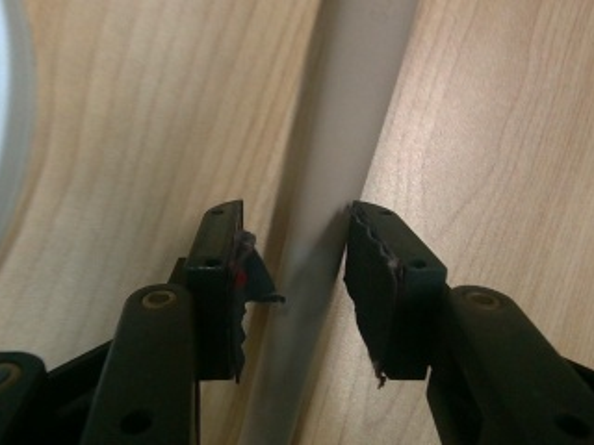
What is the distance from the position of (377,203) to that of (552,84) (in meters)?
0.068

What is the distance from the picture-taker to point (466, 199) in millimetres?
128

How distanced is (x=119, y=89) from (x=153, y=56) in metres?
0.015

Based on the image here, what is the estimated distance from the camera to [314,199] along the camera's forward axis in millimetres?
116

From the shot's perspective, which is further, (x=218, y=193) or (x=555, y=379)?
(x=218, y=193)

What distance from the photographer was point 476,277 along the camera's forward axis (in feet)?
0.417

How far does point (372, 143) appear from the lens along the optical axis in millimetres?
120

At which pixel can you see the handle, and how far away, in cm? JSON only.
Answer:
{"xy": [340, 112], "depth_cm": 11.6}

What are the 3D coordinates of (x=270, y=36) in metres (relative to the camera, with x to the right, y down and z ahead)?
(-0.009, -0.058, 0.124)

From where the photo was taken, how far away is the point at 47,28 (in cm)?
11.6

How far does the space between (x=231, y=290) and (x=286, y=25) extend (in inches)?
3.53

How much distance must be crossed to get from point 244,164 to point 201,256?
5.2cm

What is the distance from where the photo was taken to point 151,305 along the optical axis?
2.66 inches

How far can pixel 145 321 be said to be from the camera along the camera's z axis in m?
0.063

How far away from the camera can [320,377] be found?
0.121 m

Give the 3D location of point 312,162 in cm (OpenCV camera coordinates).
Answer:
(0.4, -1.7, 11.7)

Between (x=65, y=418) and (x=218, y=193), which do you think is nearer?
(x=65, y=418)
